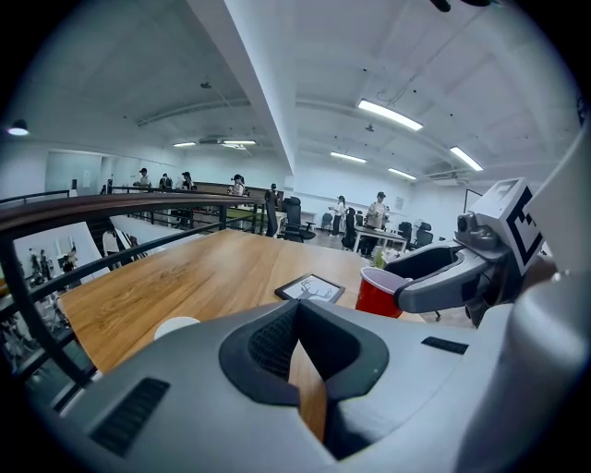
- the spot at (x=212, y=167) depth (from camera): 505 cm
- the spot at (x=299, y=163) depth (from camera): 535 cm
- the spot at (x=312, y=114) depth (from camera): 302 cm
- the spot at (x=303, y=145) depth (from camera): 490 cm
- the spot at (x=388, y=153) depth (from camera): 409 cm
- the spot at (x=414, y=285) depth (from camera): 10 cm
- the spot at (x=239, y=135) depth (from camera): 432 cm
